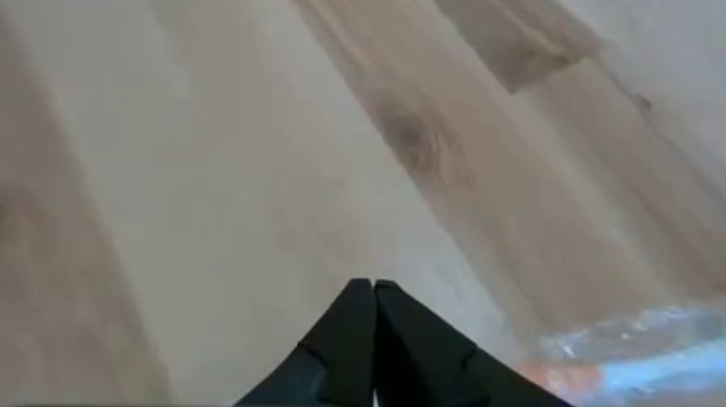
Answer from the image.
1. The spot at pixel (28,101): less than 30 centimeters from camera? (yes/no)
yes
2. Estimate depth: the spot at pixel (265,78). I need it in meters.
0.173 meters
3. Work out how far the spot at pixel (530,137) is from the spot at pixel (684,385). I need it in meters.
0.080 meters
